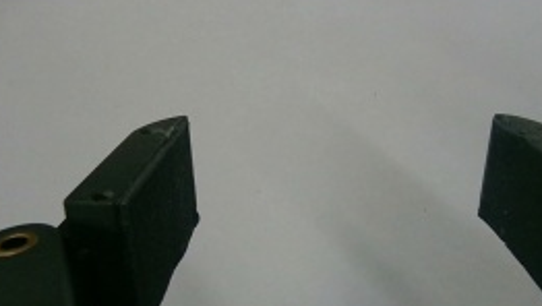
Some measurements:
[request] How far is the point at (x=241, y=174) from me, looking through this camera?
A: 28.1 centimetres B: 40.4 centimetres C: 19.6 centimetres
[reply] C
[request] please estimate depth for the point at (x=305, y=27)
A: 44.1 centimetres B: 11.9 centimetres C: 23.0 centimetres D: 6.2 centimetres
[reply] C
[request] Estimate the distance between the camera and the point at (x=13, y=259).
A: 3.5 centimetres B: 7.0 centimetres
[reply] B
